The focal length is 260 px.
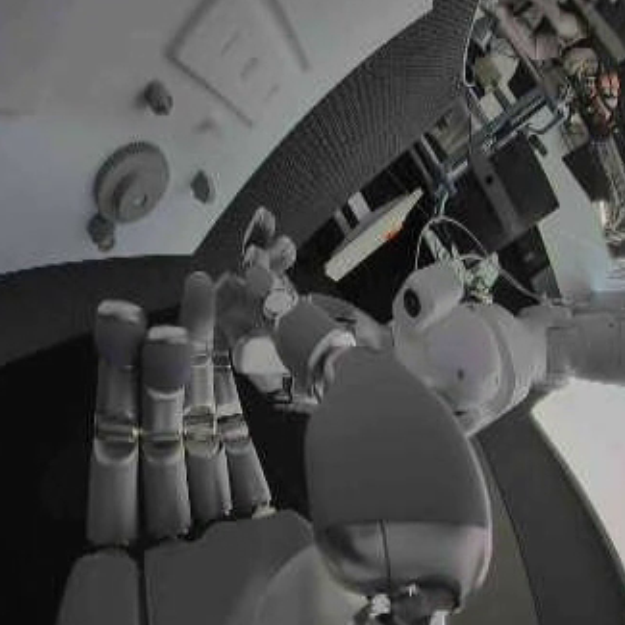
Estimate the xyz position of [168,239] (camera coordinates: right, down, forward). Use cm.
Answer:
(-16.0, -7.2, 26.2)

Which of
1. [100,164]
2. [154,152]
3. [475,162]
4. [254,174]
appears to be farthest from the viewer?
[475,162]

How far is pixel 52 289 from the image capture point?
0.528ft

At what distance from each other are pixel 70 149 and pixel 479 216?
1406 mm

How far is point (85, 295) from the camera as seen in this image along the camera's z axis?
0.209 meters

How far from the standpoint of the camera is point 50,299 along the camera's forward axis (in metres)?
0.165

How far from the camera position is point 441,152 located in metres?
1.740

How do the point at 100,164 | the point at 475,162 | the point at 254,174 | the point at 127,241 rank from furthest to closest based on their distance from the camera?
the point at 475,162 → the point at 254,174 → the point at 127,241 → the point at 100,164

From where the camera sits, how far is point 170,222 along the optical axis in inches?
9.49

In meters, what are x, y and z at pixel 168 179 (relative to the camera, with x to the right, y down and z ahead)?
(-0.111, -0.090, 0.179)

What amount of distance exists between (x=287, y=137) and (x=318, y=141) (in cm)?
6.7

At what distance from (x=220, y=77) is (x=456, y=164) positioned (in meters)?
1.219

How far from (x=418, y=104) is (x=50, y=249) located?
1.782 ft

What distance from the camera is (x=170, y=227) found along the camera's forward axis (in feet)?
0.819

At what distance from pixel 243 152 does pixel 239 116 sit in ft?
0.150

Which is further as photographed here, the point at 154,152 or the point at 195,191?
the point at 195,191

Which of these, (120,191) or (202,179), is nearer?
(120,191)

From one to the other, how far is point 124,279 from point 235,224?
170mm

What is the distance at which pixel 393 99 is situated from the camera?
0.346 metres

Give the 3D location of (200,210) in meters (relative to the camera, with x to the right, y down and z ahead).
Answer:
(-0.122, -0.096, 0.270)

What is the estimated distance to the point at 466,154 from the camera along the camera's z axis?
0.999m

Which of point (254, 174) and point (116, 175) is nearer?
point (116, 175)

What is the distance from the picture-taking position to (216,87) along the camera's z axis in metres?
0.153
